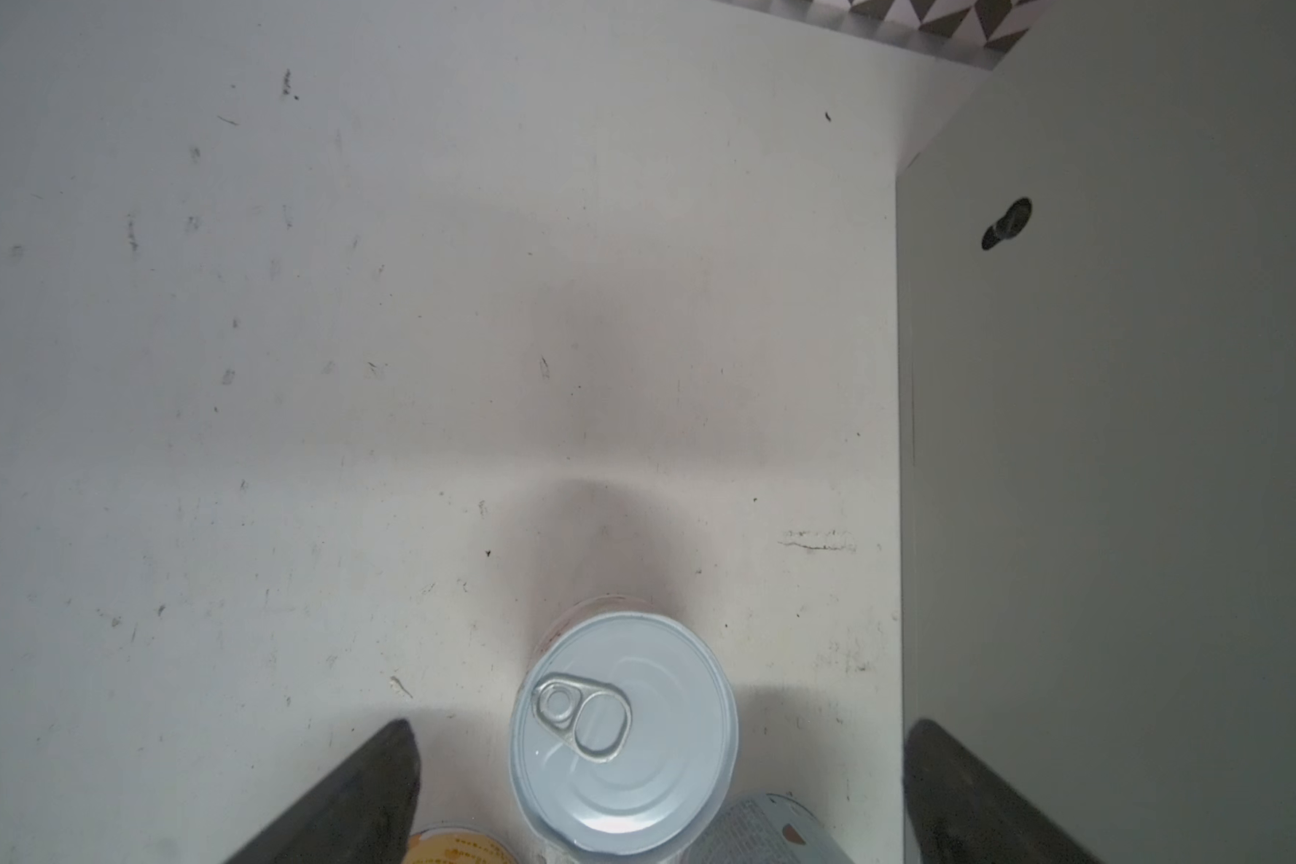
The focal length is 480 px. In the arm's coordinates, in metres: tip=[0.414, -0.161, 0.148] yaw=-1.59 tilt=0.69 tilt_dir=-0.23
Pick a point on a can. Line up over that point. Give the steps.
Can: pixel (622, 725)
Where the gripper would land: (605, 673)
Gap right in the image ≈ 0.006 m
Gap up in the image ≈ -0.016 m
Image right, in the arm's axes = (cos(yaw), sin(yaw)) = (cos(-1.59), sin(-1.59)) = (-0.019, -1.000)
Image up, in the arm's axes = (-sin(yaw), cos(yaw)) = (1.000, -0.019)
Move = gap right × image right + gap up × image up = 0.006 × (-0.019, -1.000) + (-0.016) × (1.000, -0.019) = (-0.016, -0.006) m
Goal = tip + move = (0.414, -0.161) + (-0.016, -0.006) = (0.398, -0.167) m
Distance to move = √((-0.016)² + (-0.006)²) = 0.017 m
Lined up before the move (within 0.02 m)? 0.017 < 0.02, so yes
